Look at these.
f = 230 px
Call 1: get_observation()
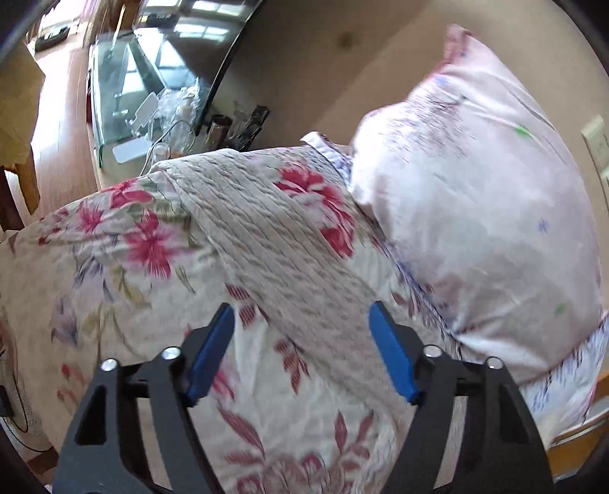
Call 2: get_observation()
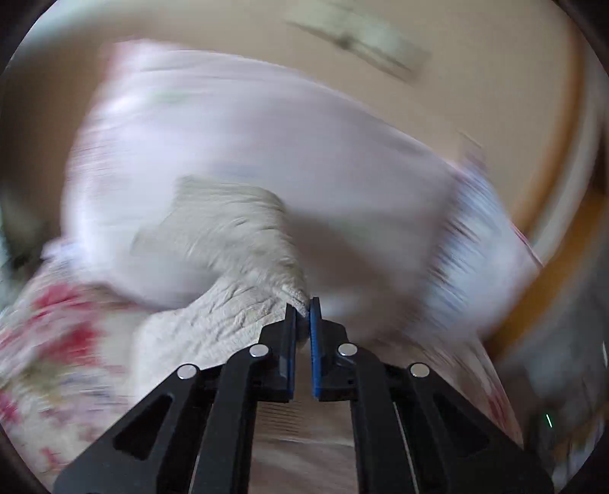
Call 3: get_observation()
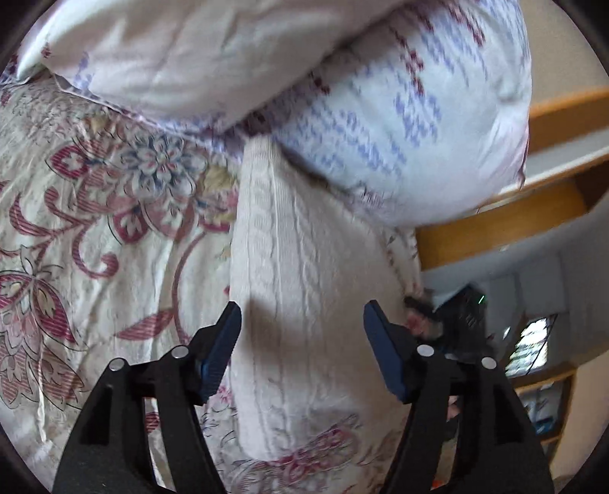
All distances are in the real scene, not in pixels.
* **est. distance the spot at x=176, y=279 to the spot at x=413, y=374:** 14.0 cm.
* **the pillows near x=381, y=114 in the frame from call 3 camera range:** 19.2 cm.
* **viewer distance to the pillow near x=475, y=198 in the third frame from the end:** 21.1 cm.
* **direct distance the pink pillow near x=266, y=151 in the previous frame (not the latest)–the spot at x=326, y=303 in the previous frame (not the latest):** 20.0 cm.
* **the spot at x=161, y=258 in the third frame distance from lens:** 12.9 cm.
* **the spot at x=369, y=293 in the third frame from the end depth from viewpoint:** 25.3 cm.
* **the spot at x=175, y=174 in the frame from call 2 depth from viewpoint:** 20.5 cm.
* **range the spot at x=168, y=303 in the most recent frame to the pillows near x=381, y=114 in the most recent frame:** 23.9 cm.
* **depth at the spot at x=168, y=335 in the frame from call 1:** 12.9 cm.
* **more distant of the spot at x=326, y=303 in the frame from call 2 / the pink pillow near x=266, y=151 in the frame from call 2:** The spot at x=326, y=303 in the frame from call 2.
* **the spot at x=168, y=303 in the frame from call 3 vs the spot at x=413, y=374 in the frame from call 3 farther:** The spot at x=168, y=303 in the frame from call 3.
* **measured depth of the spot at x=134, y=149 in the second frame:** 18.7 cm.
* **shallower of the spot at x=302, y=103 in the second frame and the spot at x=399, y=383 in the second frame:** The spot at x=399, y=383 in the second frame.
